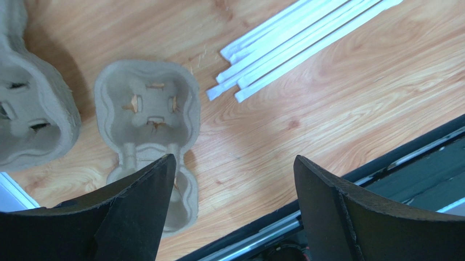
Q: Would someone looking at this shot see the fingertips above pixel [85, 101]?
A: No.
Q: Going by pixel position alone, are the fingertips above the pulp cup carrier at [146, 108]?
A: No.
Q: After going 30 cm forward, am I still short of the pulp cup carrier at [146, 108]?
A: No.
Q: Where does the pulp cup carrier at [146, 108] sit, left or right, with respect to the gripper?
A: With respect to the fingers, the pulp cup carrier at [146, 108] is located on the left.
